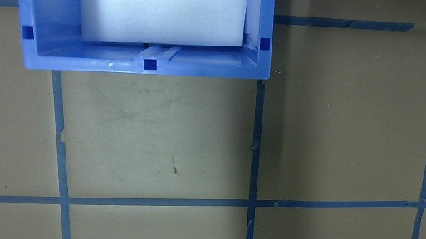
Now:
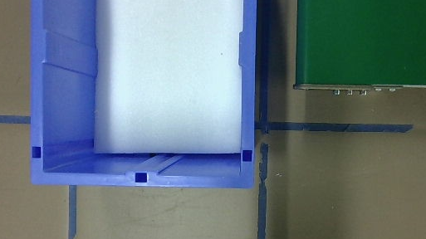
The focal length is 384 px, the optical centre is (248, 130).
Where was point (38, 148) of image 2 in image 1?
[30, 28]
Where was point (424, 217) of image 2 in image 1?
[413, 115]
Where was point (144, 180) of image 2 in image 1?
[154, 67]
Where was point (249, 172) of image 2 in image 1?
[266, 61]
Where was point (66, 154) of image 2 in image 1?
[57, 39]
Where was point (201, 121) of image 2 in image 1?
[201, 9]
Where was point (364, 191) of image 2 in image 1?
[360, 89]
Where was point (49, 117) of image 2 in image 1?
out of view
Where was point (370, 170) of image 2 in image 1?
[368, 69]
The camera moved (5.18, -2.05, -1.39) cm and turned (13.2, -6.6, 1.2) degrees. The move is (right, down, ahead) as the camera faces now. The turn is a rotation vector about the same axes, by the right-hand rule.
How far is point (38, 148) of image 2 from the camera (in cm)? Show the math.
Same point in image 1: (30, 28)
Lens distortion: small
Without the rotation = (30, 28) rotated by (-13.2, 6.6, -1.2) degrees = (90, 126)
Disparity in x = 90 - 38 = 52 px
Pixels from centre = 90 - 248 = -158 px
Depth = (focal length × move right - pixels from centre × move ahead) / disparity = (384 × 5.18 - (-158) × (-1.39)) / 52 = (1989.12 - 219.62) / 52 = 1769.5 / 52 = 34.0 cm
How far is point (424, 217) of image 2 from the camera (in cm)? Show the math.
Same point in image 1: (413, 115)
Lens distortion: small
Without the rotation = (413, 115) rotated by (-13.2, 6.6, -1.2) degrees = (473, 202)
Disparity in x = 473 - 424 = 49 px
Pixels from centre = 473 - 248 = 225 px
Depth = (focal length × move right - pixels from centre × move ahead) / disparity = (384 × 5.18 - 225 × (-1.39)) / 49 = (1989.12 - (-312.75)) / 49 = 2301.87 / 49 = 47.0 cm
